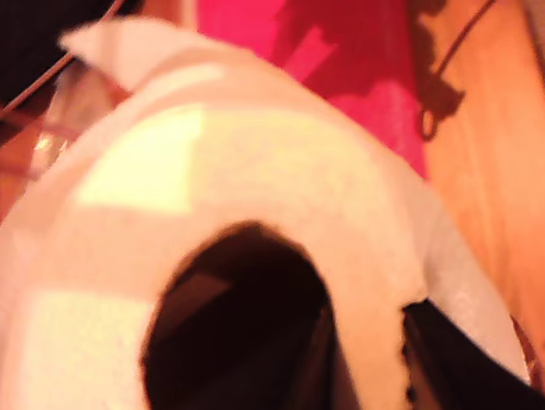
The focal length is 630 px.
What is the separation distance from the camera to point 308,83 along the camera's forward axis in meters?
0.417

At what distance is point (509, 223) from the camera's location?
34.5 cm

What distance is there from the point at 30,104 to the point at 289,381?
485mm

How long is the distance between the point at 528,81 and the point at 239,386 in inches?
12.51

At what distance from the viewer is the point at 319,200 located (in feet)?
0.372

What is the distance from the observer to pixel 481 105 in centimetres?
36.3

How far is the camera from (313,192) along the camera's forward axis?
0.114 m

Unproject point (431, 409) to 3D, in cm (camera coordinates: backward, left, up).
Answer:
(-9.6, -2.4, -3.1)

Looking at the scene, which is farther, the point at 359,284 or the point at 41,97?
the point at 41,97

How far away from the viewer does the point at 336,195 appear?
114 mm

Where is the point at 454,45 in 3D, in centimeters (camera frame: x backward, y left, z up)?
(-37.7, -11.2, 9.8)

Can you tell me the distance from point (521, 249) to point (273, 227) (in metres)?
0.266

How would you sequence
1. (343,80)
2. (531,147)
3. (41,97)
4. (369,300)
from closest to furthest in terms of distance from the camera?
(369,300) → (531,147) → (343,80) → (41,97)

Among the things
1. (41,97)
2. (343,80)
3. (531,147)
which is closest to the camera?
(531,147)

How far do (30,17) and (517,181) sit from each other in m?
0.366

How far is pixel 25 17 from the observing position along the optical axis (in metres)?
0.483

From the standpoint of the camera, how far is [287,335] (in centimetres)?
10.8

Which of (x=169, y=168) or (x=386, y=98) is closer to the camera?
(x=169, y=168)

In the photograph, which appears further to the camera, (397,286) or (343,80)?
(343,80)

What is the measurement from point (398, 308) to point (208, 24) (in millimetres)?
388

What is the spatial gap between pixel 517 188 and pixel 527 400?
0.936ft

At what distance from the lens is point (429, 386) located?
0.312 ft

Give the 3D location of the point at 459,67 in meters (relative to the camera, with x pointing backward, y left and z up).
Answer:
(-0.373, -0.114, 0.084)
